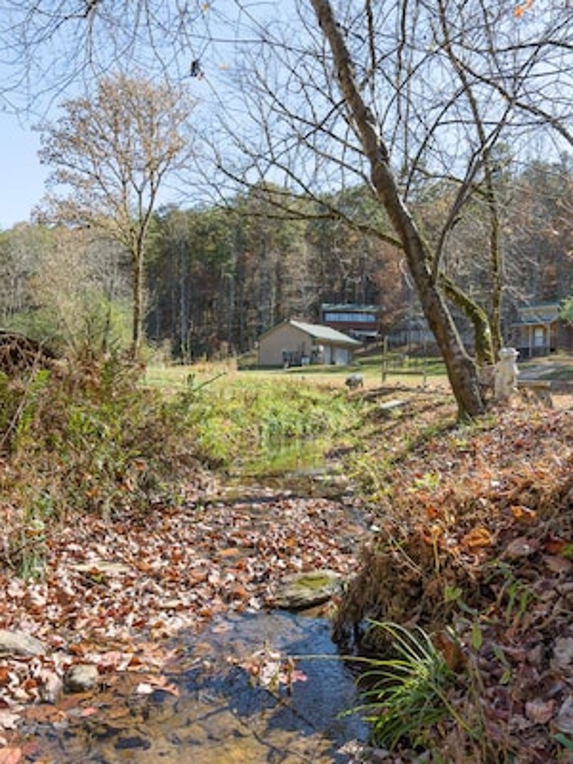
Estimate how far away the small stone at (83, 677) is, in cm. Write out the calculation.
Opposite edges: (63, 678), (99, 678)
Actual size: about 19.7 cm
Size in pixels = 99 - 63 = 36 px
Focal length: about 590 px
Depth = focal length * actual size / size in pixels = 590 * 19.7 / 36 = 322.9 cm
